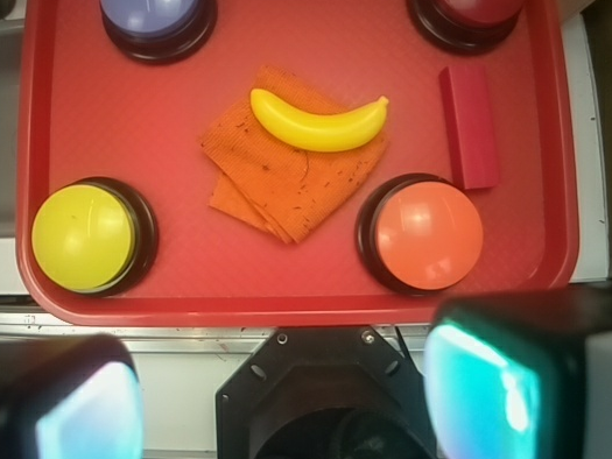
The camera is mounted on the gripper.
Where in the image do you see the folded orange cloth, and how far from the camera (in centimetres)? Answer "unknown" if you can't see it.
(283,174), 28.2 centimetres
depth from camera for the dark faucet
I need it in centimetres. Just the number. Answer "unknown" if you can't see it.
unknown
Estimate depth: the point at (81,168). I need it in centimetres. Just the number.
28.1
